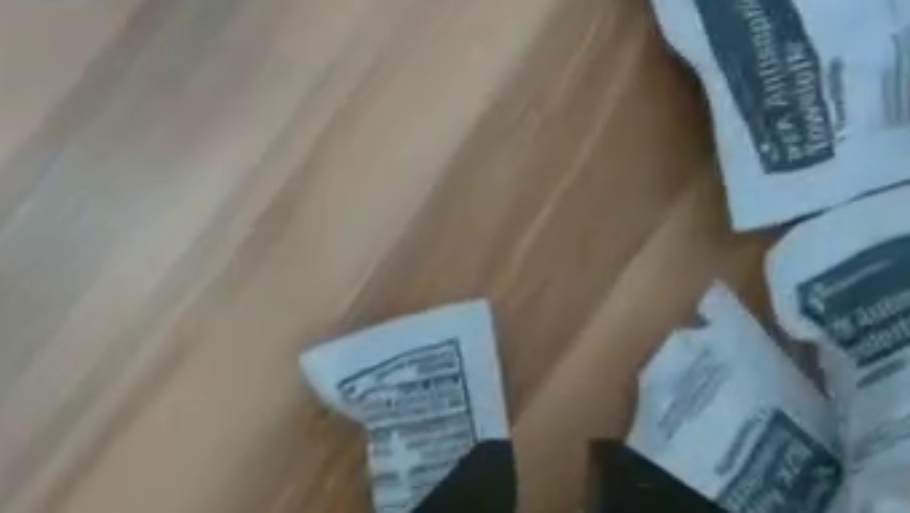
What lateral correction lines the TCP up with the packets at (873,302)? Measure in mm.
59 millimetres right
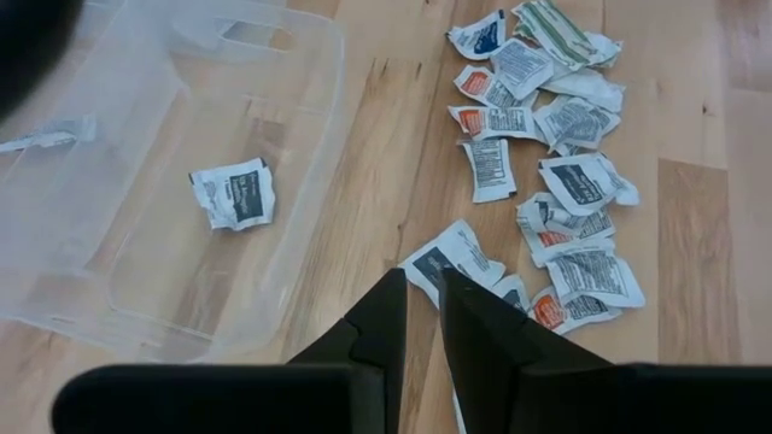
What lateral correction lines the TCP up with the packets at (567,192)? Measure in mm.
105 millimetres right
